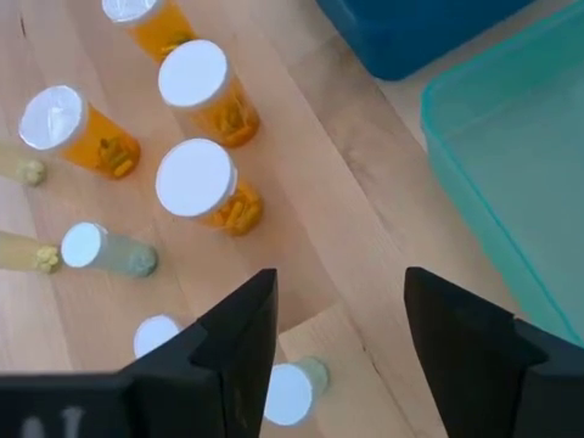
Operator: If the bottle at <66, 128> is pushed straight away from the cap at <198, 172>, which way does the bottle at <66, 128> slide in the image, right or left?
Robot: left
Operator: To shift a digital zoom from framing the cap at <198, 172> to framing the bottle at <66, 128>, which horizontal direction must the view pan in the image, right or left?
Robot: left
